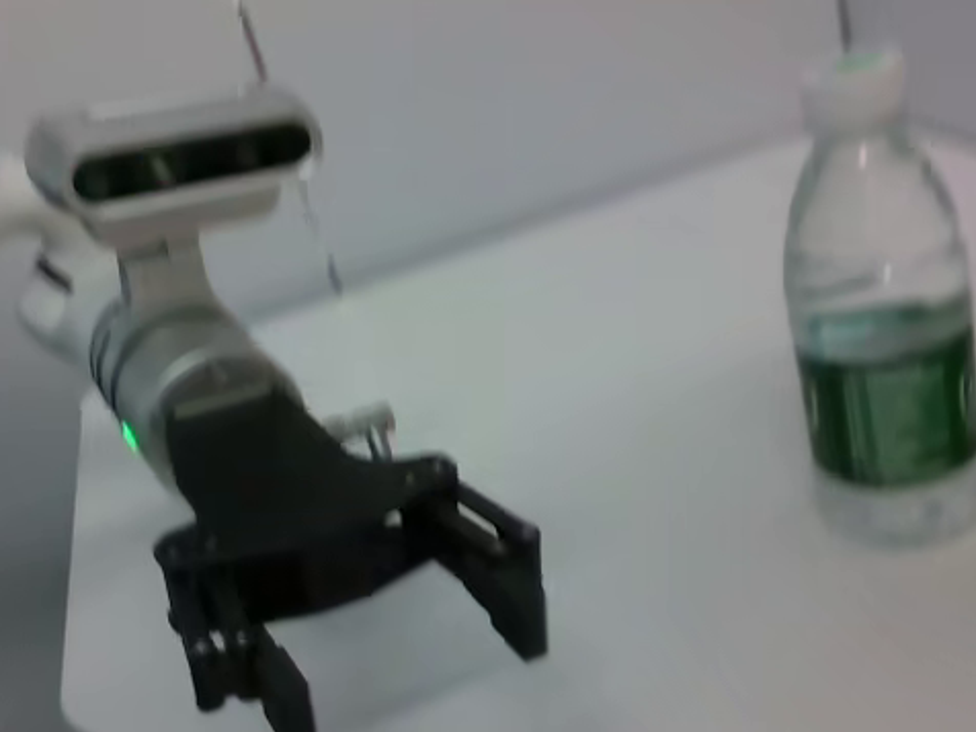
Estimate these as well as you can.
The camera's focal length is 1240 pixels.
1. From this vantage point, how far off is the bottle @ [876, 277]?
41.3cm
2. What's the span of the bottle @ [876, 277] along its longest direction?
17.8cm
